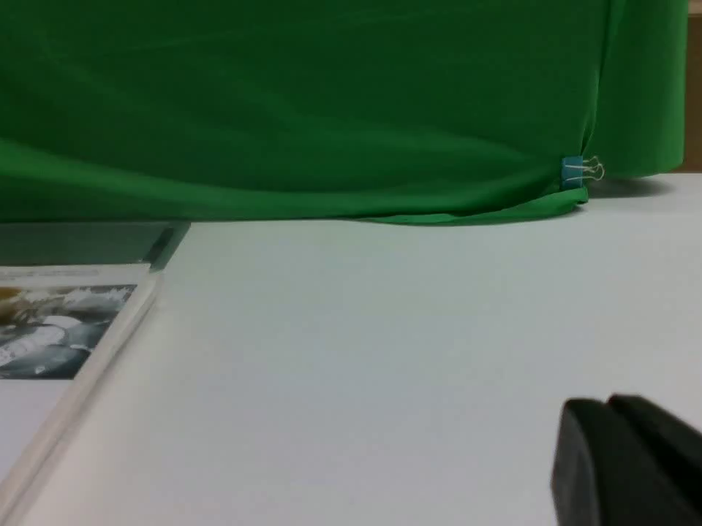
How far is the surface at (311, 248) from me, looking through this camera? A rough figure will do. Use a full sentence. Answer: The distance between the lens and the surface at (311, 248) is 586 mm.
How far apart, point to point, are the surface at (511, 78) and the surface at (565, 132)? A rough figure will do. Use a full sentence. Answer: distance from the surface at (511, 78) to the surface at (565, 132) is roughly 75 mm
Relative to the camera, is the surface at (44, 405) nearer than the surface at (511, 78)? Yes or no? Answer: yes
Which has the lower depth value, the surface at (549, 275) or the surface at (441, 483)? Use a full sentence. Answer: The nearer to the camera, of the surface at (549, 275) and the surface at (441, 483), is the surface at (441, 483).
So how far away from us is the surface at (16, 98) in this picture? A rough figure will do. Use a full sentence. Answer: Relative to the camera, the surface at (16, 98) sits at a depth of 634 mm.
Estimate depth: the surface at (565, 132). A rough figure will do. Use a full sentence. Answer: The scene depth at the surface at (565, 132) is 615 mm.
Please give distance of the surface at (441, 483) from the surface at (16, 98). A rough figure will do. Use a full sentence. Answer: A straight line from the surface at (441, 483) to the surface at (16, 98) would be 539 mm long.
